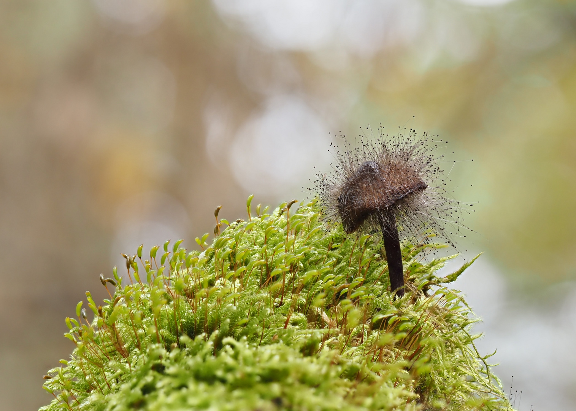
**Report the point-to-point distance between the mushroom stem at (392, 253) and the dark brown mushroom cap at (375, 191). In millimeters, please. A rough figure will do. Return JSON.**
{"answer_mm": 11}

**Where along the depth axis is the surface at (121, 336), counting from the camera, in millimeters? A rough figure will do. Return JSON.**
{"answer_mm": 65}

**What is the true 3D distance from the surface at (346, 263) to the surface at (403, 206), in millimeters? A rough figure will do. Return JSON.**
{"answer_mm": 14}

